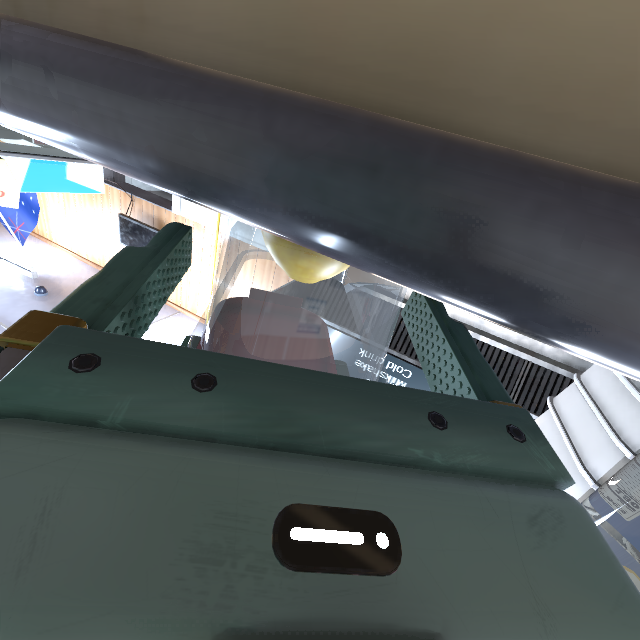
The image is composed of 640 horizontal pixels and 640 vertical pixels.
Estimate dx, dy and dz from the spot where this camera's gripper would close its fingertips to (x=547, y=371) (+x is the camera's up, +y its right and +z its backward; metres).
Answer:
(-0.365, 1.517, -1.853)

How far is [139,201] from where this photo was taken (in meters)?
3.003

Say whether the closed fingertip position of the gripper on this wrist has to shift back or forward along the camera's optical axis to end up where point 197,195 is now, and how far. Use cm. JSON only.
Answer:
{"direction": "back", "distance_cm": 6.6}

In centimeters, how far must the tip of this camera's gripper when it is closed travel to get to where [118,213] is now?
355.4

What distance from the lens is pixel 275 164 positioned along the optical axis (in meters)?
0.069

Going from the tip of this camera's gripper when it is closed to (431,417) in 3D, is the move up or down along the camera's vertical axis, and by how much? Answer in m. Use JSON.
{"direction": "down", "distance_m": 0.045}

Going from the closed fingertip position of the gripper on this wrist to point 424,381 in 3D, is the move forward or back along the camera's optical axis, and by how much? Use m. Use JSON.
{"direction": "forward", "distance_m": 1.394}

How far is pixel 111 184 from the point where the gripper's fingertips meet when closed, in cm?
388.2

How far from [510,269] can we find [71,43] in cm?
12.9

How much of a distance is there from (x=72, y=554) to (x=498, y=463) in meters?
0.071

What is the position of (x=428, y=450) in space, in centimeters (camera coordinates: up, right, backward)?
(-2.6, 2.2, -6.0)

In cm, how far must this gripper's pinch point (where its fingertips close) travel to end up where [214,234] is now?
291.8

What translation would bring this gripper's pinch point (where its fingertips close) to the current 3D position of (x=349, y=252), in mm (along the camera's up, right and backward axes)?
(-7, 13, 78)

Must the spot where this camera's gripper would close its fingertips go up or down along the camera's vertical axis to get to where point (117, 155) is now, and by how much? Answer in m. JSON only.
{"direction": "up", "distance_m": 0.025}

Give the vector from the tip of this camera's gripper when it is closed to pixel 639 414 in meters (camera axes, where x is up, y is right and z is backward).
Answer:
(-0.117, 0.324, -0.149)

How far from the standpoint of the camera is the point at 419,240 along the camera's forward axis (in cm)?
6.3

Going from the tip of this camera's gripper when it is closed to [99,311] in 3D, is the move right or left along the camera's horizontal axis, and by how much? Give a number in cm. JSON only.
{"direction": "left", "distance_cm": 5.3}

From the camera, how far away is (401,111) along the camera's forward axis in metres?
0.114

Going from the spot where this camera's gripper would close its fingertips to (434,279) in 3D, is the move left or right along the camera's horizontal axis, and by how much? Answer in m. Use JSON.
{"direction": "right", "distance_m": 0.032}

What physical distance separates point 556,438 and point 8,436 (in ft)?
1.689
